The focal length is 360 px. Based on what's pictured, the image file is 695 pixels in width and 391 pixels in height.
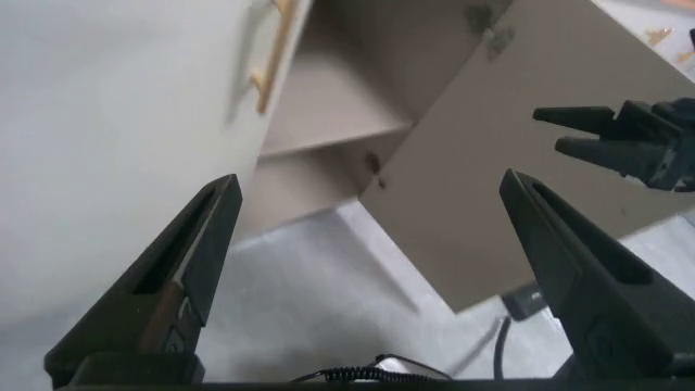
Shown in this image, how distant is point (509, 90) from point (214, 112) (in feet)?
1.625

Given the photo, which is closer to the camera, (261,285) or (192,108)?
(192,108)

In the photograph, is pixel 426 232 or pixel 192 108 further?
pixel 426 232

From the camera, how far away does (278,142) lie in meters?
0.604

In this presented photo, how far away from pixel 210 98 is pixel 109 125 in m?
0.104

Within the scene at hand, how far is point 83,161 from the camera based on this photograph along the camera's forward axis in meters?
0.369

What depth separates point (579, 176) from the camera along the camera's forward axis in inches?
22.96

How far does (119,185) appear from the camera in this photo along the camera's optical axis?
17.16 inches

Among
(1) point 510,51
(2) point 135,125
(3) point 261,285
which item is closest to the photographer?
(2) point 135,125

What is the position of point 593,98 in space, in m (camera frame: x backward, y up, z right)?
(-0.525, 0.152, 0.367)

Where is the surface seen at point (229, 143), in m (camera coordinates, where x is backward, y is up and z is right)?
(-0.498, 0.079, -0.165)

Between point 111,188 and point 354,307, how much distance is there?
2.159ft

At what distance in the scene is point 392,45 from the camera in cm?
79.5

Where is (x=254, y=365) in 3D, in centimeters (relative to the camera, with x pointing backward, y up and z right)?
(-76.3, -35.7, -20.0)

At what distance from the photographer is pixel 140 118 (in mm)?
365

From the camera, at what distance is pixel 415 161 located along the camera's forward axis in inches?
33.01

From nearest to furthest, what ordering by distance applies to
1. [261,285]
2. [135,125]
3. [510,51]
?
1. [135,125]
2. [510,51]
3. [261,285]

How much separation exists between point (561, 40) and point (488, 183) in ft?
0.903

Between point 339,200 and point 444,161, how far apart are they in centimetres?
33.3

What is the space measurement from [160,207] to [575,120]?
1.840 ft

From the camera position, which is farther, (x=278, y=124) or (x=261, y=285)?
(x=261, y=285)

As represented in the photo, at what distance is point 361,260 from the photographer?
100.8cm

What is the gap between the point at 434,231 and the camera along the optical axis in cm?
87.1
